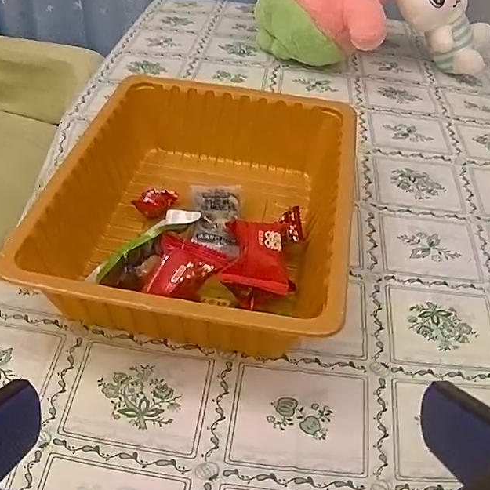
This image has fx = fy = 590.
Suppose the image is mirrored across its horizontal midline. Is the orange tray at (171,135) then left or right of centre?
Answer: left
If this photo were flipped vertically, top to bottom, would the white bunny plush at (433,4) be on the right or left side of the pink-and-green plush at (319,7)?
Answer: right
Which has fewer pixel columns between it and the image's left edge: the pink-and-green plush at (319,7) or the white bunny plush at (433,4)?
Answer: the pink-and-green plush
